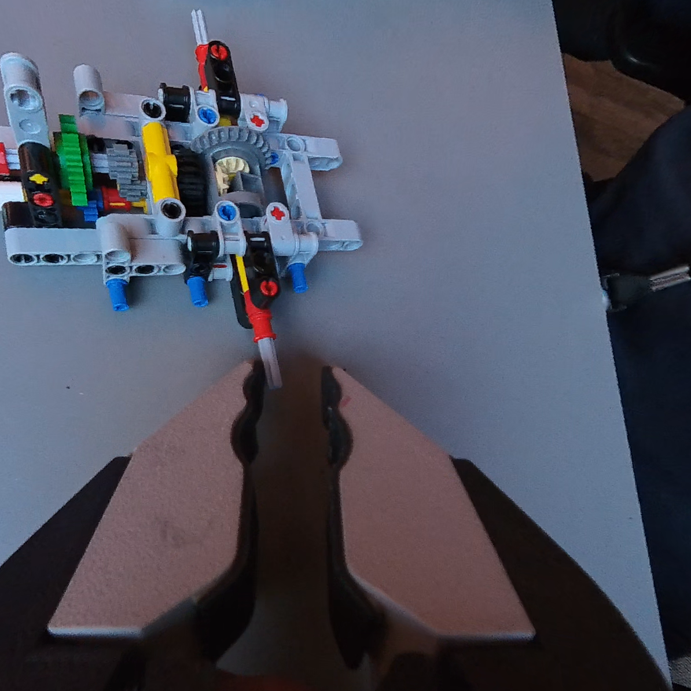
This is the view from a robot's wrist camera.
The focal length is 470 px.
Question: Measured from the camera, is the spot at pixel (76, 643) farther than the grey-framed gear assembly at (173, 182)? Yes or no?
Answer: no

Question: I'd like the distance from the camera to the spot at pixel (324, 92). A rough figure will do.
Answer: approximately 21 cm

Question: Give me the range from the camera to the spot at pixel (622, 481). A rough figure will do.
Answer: approximately 21 cm

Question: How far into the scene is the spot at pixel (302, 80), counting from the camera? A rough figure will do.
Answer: approximately 21 cm

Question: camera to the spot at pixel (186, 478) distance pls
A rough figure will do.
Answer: approximately 8 cm

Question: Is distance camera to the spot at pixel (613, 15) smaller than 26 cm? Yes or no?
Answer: no

